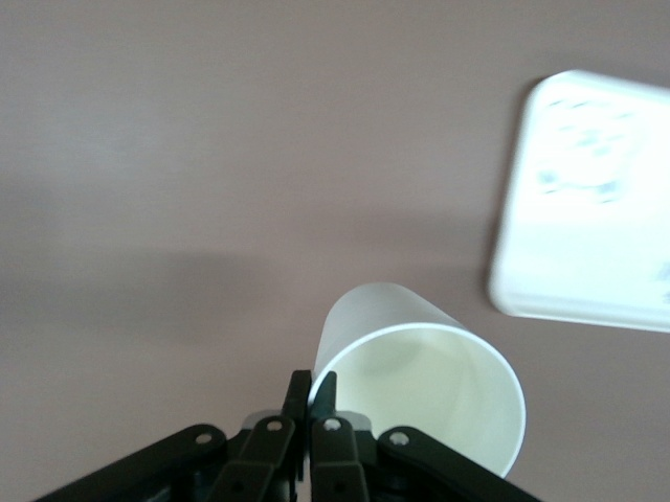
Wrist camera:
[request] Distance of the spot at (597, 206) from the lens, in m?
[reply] Approximately 0.385 m
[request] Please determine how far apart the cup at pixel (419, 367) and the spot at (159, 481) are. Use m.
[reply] Approximately 0.146 m
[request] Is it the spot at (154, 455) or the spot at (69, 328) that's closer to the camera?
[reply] The spot at (154, 455)
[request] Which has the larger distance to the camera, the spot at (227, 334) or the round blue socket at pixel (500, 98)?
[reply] I can't spot any round blue socket.
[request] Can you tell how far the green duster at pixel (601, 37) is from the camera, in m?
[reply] This image doesn't seem to have a green duster in it.
